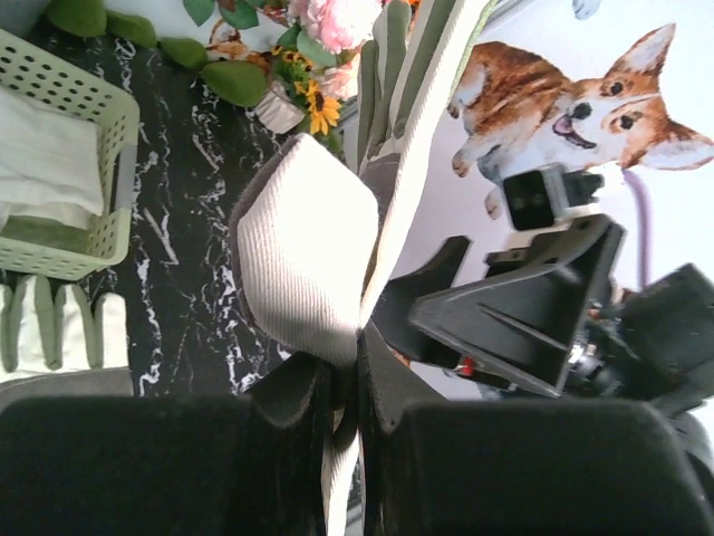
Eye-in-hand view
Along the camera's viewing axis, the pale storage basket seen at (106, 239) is 43.5 cm out.
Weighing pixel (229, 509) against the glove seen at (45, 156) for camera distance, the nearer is pixel (229, 509).
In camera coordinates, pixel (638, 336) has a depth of 27.1 cm.
